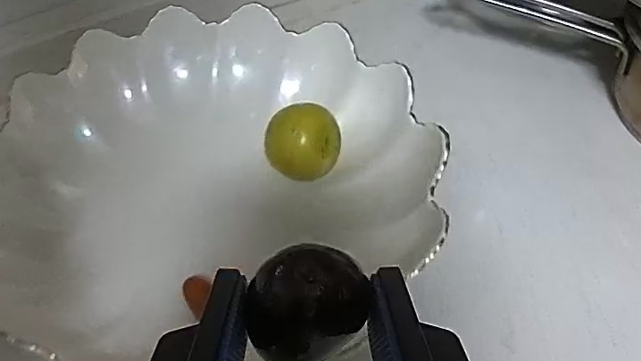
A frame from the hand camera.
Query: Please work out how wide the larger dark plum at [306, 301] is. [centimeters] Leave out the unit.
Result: 3
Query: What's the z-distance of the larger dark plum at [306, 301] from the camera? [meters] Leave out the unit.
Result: 0.11
